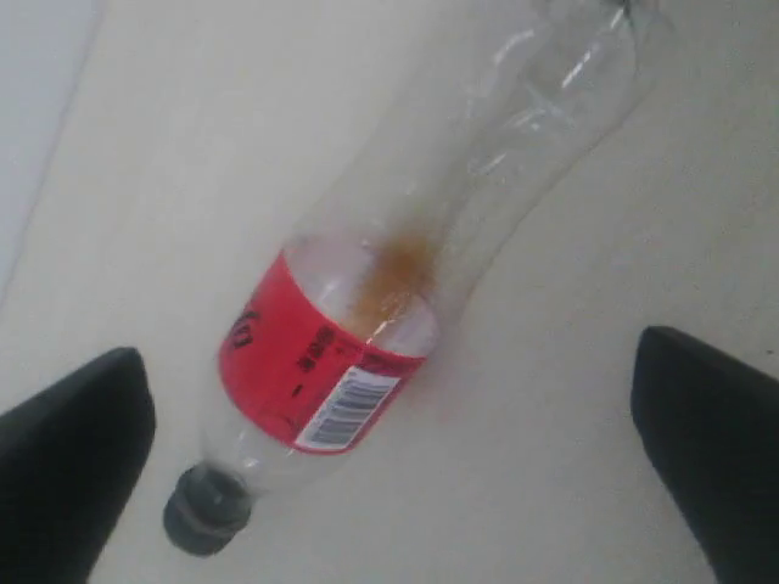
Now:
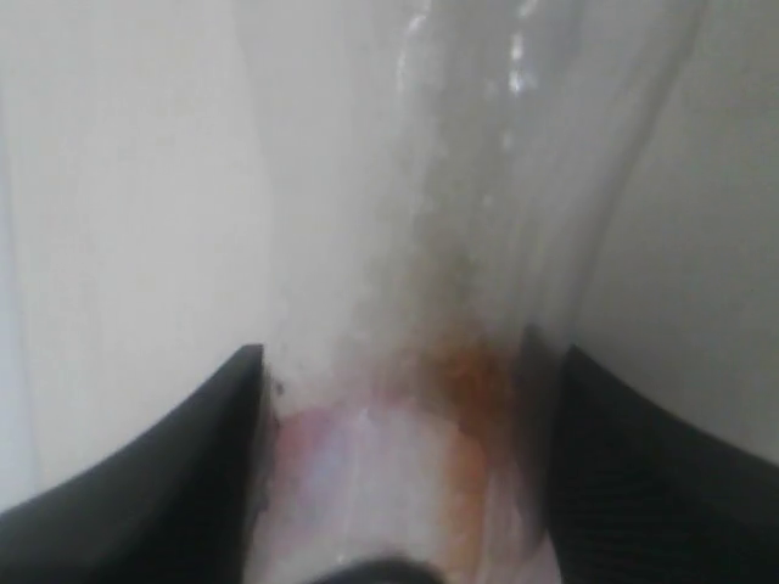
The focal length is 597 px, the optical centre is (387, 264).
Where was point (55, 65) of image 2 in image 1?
[188, 21]
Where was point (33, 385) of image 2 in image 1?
[58, 253]
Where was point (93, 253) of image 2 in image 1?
[171, 161]
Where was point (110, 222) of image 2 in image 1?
[198, 141]
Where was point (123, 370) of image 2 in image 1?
[167, 252]
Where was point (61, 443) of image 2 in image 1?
[71, 305]
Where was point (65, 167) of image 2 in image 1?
[168, 93]
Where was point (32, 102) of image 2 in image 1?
[153, 39]
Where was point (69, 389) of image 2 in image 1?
[101, 262]
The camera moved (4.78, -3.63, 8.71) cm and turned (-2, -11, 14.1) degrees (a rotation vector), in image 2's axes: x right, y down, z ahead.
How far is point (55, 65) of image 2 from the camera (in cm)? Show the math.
Same point in image 1: (188, 21)
Lens distortion: small
Without the rotation = (188, 21) rotated by (2, 11, -14.1) degrees = (254, 50)
Disparity in x = 254 - 55 = 199 px
Pixels from centre = 254 - 387 = -133 px
Depth = (focal length · move right - pixels from centre · move ahead) / disparity = (597 · 4.78 - (-133) · 8.71) / 199 = (2853.66 - (-1158.43)) / 199 = 4012.09 / 199 = 20.2 cm
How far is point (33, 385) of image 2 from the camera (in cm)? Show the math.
Same point in image 1: (58, 253)
Lens distortion: small
Without the rotation = (58, 253) rotated by (2, 11, -14.1) degrees = (198, 295)
Disparity in x = 198 - 33 = 165 px
Pixels from centre = 198 - 387 = -189 px
Depth = (focal length · move right - pixels from centre · move ahead) / disparity = (597 · 4.78 - (-189) · 8.71) / 165 = (2853.66 - (-1646.19)) / 165 = 4499.85 / 165 = 27.3 cm
